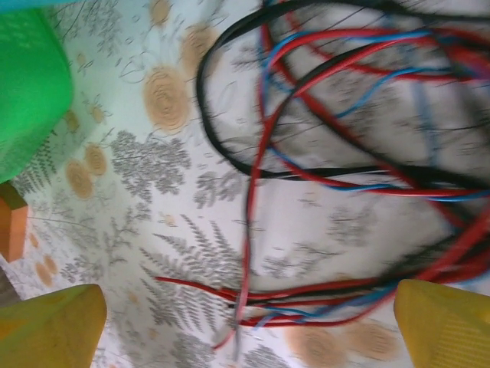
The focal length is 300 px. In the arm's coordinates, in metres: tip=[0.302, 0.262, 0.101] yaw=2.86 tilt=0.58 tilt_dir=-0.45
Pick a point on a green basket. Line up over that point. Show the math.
Green basket: pixel (34, 72)
Where the gripper would land: (336, 202)
Gap right in the image ~ -0.204 m
Gap up in the image ~ 0.070 m
Image right, in the arm's axes = (cos(yaw), sin(yaw)) = (cos(2.86), sin(2.86)) = (-0.961, 0.278)
Image up, in the arm's axes = (-sin(yaw), cos(yaw)) = (-0.278, -0.961)
Move = gap right * image right + gap up * image up = -0.204 * (-0.961, 0.278) + 0.070 * (-0.278, -0.961) = (0.177, -0.124) m
Target = tip + move = (0.302, 0.262) + (0.177, -0.124) = (0.479, 0.138) m
Length of the move = sqrt(0.177**2 + (-0.124)**2) = 0.216 m
Lined up already (within 0.02 m)? 0.216 >= 0.02, so no
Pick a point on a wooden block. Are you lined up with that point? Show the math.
Wooden block: pixel (12, 205)
Where the gripper would land: (336, 202)
Gap right in the image ~ -0.372 m
Gap up in the image ~ -0.074 m
Image right, in the arm's axes = (cos(yaw), sin(yaw)) = (cos(2.86), sin(2.86)) = (-0.961, 0.278)
Image up, in the arm's axes = (-sin(yaw), cos(yaw)) = (-0.278, -0.961)
Move = gap right * image right + gap up * image up = -0.372 * (-0.961, 0.278) + (-0.074) * (-0.278, -0.961) = (0.378, -0.032) m
Target = tip + move = (0.302, 0.262) + (0.378, -0.032) = (0.680, 0.230) m
Length of the move = sqrt(0.378**2 + (-0.032)**2) = 0.379 m
Lined up (within 0.02 m)? 0.379 >= 0.02, so no
